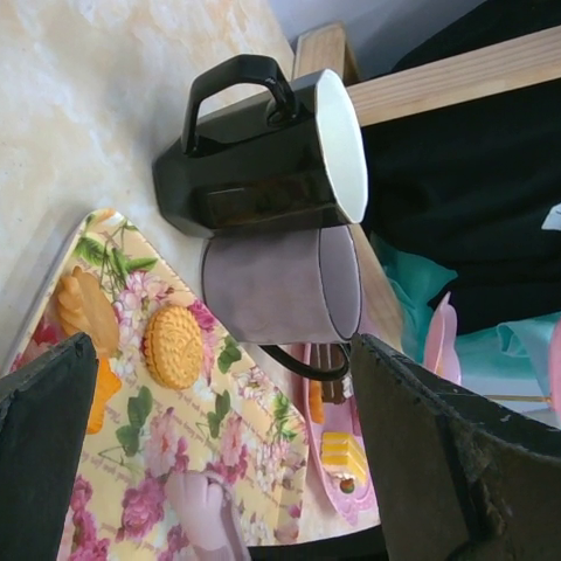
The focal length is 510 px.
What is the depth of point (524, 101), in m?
0.504
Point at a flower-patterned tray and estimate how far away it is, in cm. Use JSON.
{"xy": [226, 427], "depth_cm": 34.3}
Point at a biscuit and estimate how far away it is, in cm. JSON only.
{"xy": [174, 341], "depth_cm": 28.7}
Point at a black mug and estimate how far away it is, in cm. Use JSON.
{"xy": [260, 172], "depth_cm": 26.3}
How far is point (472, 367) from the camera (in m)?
0.598
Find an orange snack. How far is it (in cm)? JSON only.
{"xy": [109, 382], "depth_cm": 23.8}
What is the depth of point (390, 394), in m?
0.113
